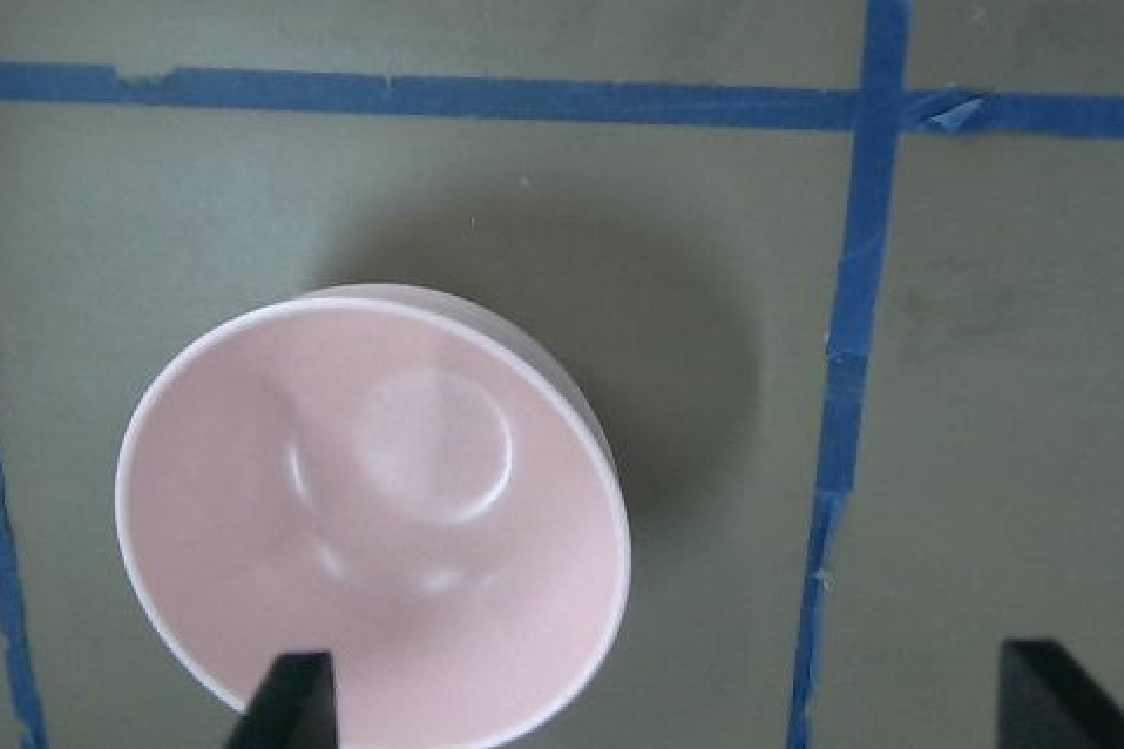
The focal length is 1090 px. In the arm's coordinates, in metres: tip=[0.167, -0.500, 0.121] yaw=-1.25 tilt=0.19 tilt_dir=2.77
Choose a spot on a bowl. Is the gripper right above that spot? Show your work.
Bowl: pixel (364, 475)
Spot straight below the gripper: (688, 380)
Error right in the image ≈ -0.087 m
Error up in the image ≈ -0.027 m
Image right, in the arm's axes = (cos(yaw), sin(yaw)) = (cos(-1.25), sin(-1.25)) = (0.315, -0.949)
Image up, in the arm's axes = (-sin(yaw), cos(yaw)) = (0.949, 0.315)
Move = error right × image right + error up × image up = -0.087 × (0.315, -0.949) + (-0.027) × (0.949, 0.315) = (-0.053, 0.074) m
Target = tip + move = (0.167, -0.500) + (-0.053, 0.074) = (0.114, -0.426) m
Length of the move = √((-0.053)² + 0.074²) = 0.091 m
Lined up (within 0.02 m)? 0.091 ≥ 0.02, so no
